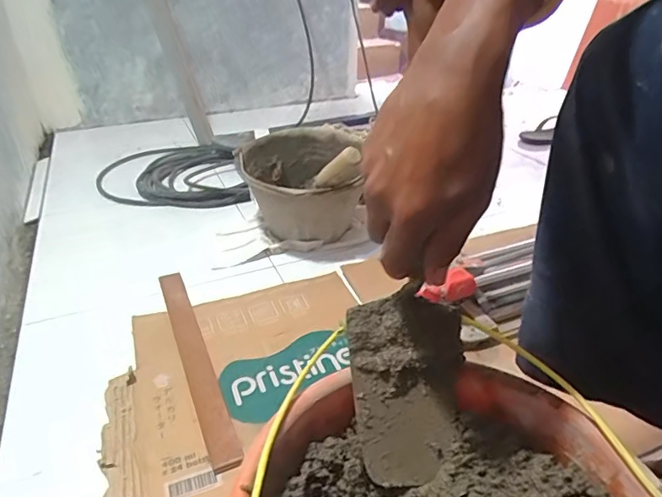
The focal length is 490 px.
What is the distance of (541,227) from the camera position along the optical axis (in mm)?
423

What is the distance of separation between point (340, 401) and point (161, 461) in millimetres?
273

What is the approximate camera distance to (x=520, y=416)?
14.91 inches

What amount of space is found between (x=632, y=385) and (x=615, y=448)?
4.36 inches

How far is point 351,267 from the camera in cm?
86.4

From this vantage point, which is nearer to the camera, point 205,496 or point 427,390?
point 427,390

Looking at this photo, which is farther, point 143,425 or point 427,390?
point 143,425

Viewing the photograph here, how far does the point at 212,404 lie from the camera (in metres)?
0.610

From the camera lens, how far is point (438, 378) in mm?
385

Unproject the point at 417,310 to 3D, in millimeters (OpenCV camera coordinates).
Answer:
(69, 50, 391)

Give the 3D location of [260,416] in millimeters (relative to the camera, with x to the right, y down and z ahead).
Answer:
(-86, 203, 594)

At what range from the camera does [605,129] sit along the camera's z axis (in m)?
0.341

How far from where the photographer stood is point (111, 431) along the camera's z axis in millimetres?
567

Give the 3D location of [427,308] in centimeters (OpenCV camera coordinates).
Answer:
(7.7, 4.8, 39.3)

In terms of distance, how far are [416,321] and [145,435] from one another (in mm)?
366

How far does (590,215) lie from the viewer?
0.379 metres

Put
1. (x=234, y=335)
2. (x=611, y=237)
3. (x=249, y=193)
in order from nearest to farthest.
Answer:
(x=611, y=237) < (x=234, y=335) < (x=249, y=193)

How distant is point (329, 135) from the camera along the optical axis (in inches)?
38.92

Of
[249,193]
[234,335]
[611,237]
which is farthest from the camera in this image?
[249,193]

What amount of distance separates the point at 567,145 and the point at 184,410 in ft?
1.660

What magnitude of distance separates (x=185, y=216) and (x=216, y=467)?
66.4 cm

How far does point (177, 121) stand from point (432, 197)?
155.6 centimetres

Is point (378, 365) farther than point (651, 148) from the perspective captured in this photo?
Yes
